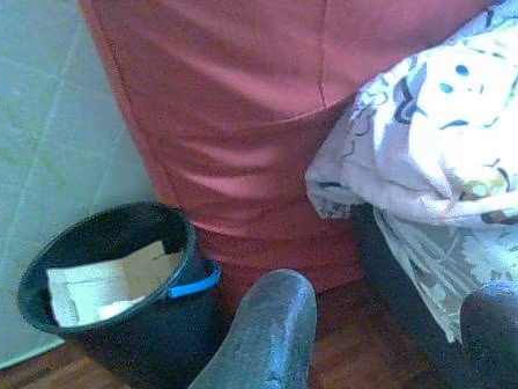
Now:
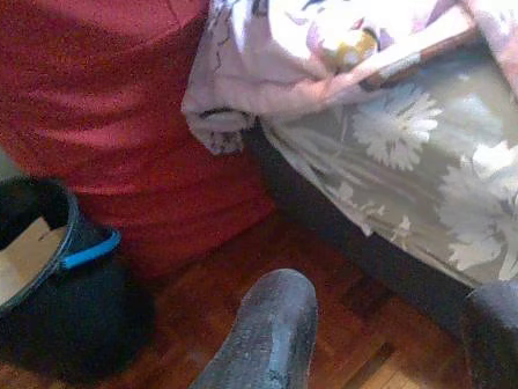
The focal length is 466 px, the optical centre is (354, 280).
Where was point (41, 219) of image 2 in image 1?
[159, 242]
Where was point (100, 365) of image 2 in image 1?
[168, 383]
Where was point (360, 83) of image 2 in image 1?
[481, 215]
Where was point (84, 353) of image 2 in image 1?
[159, 370]
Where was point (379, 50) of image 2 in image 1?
[508, 191]
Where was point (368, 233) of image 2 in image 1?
[450, 339]
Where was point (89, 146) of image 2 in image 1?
[218, 191]
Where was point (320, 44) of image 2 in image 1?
[452, 170]
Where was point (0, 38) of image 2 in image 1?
[180, 101]
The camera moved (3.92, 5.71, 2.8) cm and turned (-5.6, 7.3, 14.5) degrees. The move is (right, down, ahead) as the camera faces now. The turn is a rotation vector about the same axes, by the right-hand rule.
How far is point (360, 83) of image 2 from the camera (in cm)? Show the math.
Match in image 1: (481, 215)
Lens distortion: small
Corrected for the turn = (481, 215) rotated by (5.6, -7.3, -14.5) degrees = (396, 148)
Disparity in y = 148 - 83 = 65 px
Pixels from centre = 148 - 280 = -132 px
Depth = (focal length * move down - pixels from centre * move ahead) / disparity = (466 * 5.71 - (-132) * 2.8) / 65 = (2660.86 - (-369.6)) / 65 = 3030.46 / 65 = 46.6 cm
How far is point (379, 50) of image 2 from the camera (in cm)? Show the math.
Match in image 1: (508, 191)
Lens distortion: small
Corrected for the turn = (508, 191) rotated by (5.6, -7.3, -14.5) degrees = (416, 118)
Disparity in y = 118 - 50 = 68 px
Pixels from centre = 118 - 280 = -162 px
Depth = (focal length * move down - pixels from centre * move ahead) / disparity = (466 * 5.71 - (-162) * 2.8) / 68 = (2660.86 - (-453.6)) / 68 = 3114.46 / 68 = 45.8 cm
